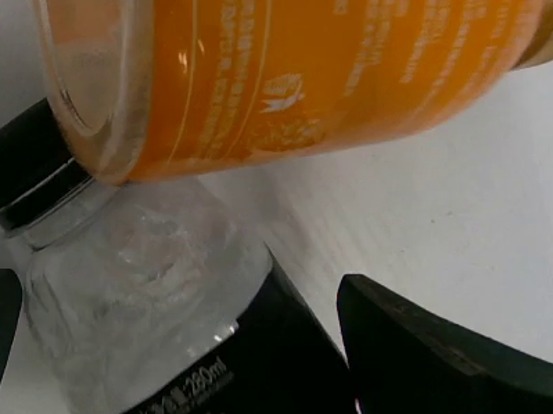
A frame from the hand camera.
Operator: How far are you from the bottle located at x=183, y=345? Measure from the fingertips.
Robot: 0.038 meters
